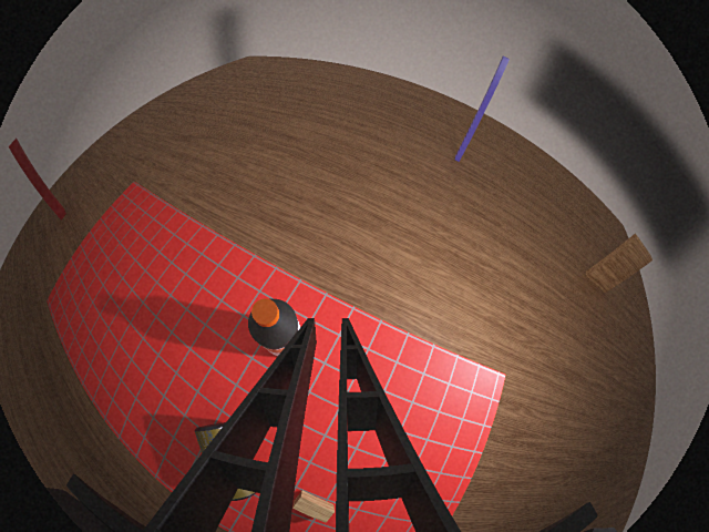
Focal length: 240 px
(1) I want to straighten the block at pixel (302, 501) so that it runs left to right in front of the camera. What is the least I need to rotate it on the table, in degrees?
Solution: 30°
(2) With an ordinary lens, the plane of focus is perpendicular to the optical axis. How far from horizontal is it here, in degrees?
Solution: 30°
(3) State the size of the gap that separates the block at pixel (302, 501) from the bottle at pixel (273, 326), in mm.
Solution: 237 mm
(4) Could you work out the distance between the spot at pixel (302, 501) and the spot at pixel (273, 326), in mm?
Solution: 287 mm
